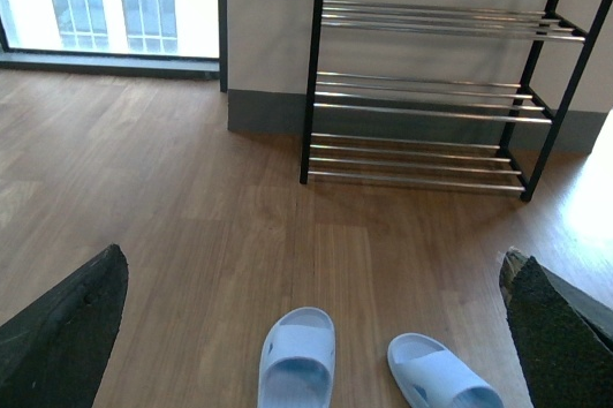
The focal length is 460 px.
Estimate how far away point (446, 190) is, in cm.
96.9
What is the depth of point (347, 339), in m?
0.674
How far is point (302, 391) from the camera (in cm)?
58.0
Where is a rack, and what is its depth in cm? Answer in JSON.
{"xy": [505, 105], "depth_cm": 105.3}
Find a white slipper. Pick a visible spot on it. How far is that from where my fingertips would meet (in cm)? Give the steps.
Where the fingertips would meet: at (307, 260), depth ~ 10.2 cm
White slipper: at (297, 356), depth ~ 58.9 cm
Ahead = object depth - fingertip depth = 58.9 - 10.2 = 48.7 cm
Right of the fingertips ~ 3.1 cm
Down from the fingertips ~ 22.7 cm
Straight-line distance = sqrt(ahead**2 + right**2 + down**2) = sqrt(48.7**2 + 3.1**2 + 22.7**2) = 53.8 cm
